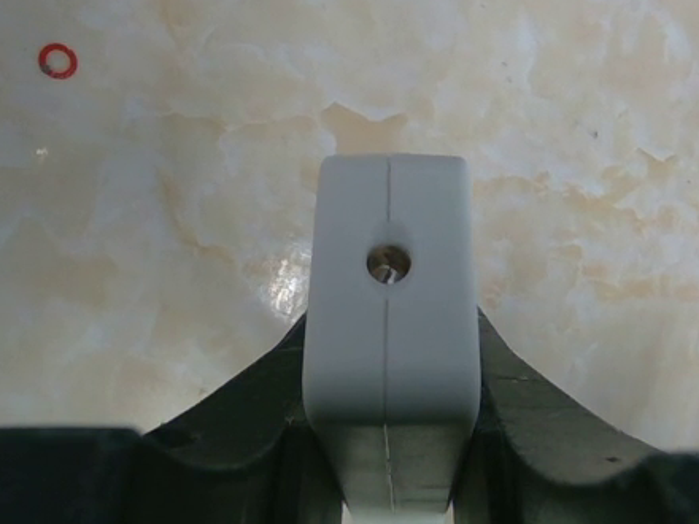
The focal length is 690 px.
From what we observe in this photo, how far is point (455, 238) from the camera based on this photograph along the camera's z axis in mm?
87

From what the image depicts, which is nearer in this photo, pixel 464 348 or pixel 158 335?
pixel 464 348

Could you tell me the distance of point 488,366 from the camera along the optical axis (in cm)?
10.1

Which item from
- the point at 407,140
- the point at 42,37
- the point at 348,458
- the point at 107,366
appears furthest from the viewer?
the point at 407,140

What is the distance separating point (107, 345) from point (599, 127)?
8.09 inches

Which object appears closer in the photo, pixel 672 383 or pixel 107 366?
pixel 107 366

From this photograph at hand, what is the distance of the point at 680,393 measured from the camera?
331mm

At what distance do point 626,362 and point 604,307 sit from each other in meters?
0.03

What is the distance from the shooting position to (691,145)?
1.008 feet

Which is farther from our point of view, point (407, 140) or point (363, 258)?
point (407, 140)

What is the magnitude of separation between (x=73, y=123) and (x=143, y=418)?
0.09 m

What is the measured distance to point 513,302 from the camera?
27.1 centimetres

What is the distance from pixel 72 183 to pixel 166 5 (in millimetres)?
56

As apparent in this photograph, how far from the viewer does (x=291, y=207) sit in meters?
0.22

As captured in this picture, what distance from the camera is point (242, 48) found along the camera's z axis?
0.20m

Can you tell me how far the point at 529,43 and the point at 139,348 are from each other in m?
0.18

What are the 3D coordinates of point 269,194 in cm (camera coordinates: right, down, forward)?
(-2.5, -2.1, 21.7)

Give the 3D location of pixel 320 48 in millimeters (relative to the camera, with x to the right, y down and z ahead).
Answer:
(-9, -68, 216)

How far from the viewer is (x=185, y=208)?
0.21 meters

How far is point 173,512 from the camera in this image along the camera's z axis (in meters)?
0.05

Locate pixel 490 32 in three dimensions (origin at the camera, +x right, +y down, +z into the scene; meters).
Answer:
(0.052, -0.085, 0.245)

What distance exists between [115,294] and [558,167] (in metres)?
0.17

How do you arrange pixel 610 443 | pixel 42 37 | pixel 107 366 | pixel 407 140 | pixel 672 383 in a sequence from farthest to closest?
pixel 672 383, pixel 407 140, pixel 107 366, pixel 42 37, pixel 610 443
